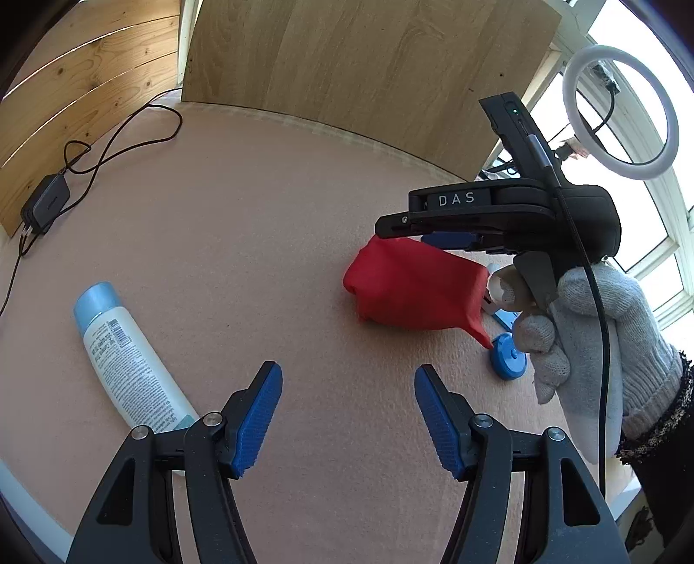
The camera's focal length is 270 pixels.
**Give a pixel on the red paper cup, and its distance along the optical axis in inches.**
No red paper cup in view, so I can't say.

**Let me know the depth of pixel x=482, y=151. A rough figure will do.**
15 in.

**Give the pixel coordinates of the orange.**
I can't find the orange in this picture.

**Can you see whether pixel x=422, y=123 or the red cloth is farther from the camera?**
Pixel x=422, y=123.

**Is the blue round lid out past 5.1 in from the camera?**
Yep.

